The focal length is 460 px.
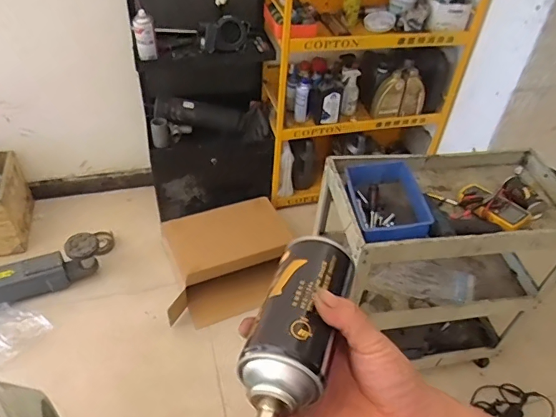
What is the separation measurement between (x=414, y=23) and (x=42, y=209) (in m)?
1.78

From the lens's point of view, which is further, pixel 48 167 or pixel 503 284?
pixel 48 167

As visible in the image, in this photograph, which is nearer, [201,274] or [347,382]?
[347,382]

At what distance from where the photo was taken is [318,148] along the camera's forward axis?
214.4cm

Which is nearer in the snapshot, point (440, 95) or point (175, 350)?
point (175, 350)

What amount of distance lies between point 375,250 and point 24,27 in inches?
57.83

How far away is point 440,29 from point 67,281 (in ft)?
5.83

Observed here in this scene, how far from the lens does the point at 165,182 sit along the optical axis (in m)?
1.99

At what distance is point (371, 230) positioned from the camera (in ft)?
3.60

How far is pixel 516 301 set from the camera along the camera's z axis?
1.38m

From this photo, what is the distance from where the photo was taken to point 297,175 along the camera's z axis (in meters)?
2.20

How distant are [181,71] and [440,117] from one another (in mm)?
1233

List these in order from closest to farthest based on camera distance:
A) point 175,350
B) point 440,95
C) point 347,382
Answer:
point 347,382, point 175,350, point 440,95

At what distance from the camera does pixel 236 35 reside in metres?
1.65

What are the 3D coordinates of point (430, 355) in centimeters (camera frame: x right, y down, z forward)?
(52.1, 50.3, 155.2)

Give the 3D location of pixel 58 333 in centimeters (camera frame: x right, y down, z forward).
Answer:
(-79.3, 45.3, 172.1)

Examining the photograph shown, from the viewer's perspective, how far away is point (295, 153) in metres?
2.12

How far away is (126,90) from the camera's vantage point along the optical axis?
1908 mm

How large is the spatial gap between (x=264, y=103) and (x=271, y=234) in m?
0.58

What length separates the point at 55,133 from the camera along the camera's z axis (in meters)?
2.01

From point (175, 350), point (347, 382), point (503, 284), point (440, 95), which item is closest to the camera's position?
point (347, 382)

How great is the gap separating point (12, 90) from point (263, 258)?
1.17 meters

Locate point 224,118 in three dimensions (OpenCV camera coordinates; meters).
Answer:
(-0.222, -0.380, 1.963)
